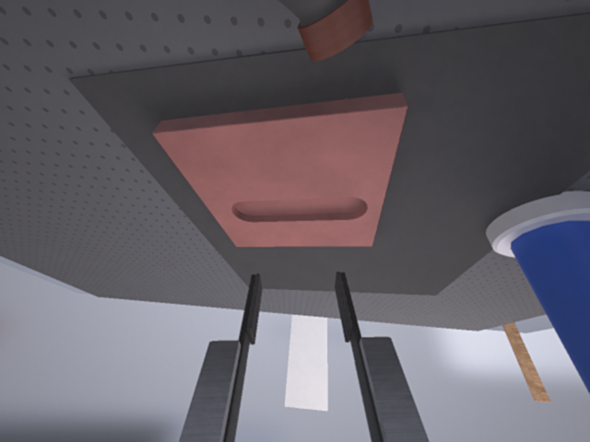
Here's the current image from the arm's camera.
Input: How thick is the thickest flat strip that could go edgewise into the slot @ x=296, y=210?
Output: 35 mm
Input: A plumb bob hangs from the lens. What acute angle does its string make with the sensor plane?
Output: 35 deg
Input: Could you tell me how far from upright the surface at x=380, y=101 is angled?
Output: 0 deg
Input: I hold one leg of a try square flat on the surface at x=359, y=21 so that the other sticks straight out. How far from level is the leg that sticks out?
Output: 50 deg
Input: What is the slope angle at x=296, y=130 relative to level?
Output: 0 deg
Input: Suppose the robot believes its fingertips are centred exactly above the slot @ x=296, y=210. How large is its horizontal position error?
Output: 41 mm
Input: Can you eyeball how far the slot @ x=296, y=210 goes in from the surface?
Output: 9 mm
